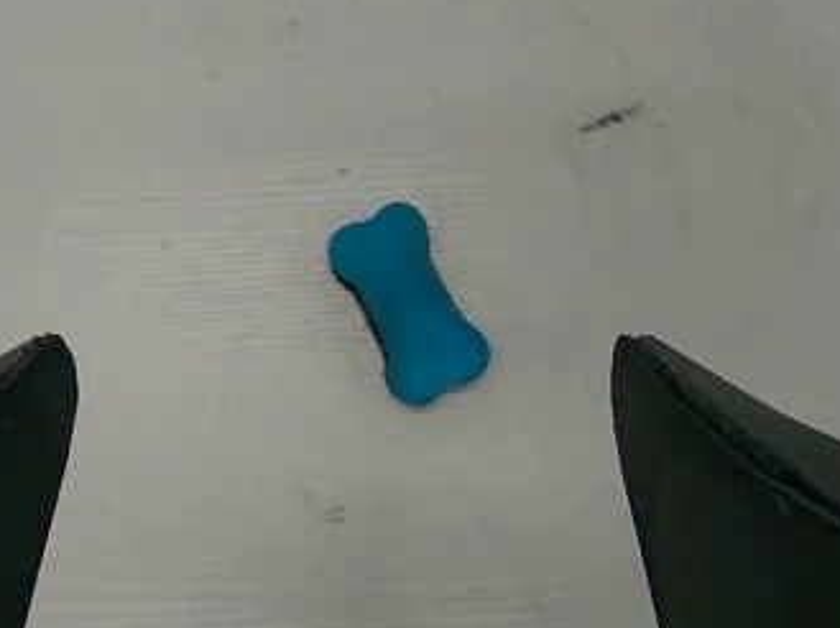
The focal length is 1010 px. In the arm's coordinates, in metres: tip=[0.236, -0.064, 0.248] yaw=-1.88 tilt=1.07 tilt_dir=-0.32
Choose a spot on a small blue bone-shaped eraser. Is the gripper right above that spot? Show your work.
Small blue bone-shaped eraser: pixel (432, 345)
Going straight down, the gripper lands at: (351, 402)
Gap right in the image ≈ 0.029 m
Gap up in the image ≈ 0.020 m
Image right, in the arm's axes = (cos(yaw), sin(yaw)) = (cos(-1.88), sin(-1.88)) = (-0.304, -0.953)
Image up, in the arm's axes = (-sin(yaw), cos(yaw)) = (0.953, -0.304)
Move = gap right · image right + gap up · image up = 0.029 · (-0.304, -0.953) + 0.020 · (0.953, -0.304) = (0.010, -0.034) m
Target = tip + move = (0.236, -0.064) + (0.010, -0.034) = (0.246, -0.098) m
Length of the move = √(0.010² + (-0.034)²) = 0.035 m
Lined up (within 0.02 m)? 0.035 ≥ 0.02, so no
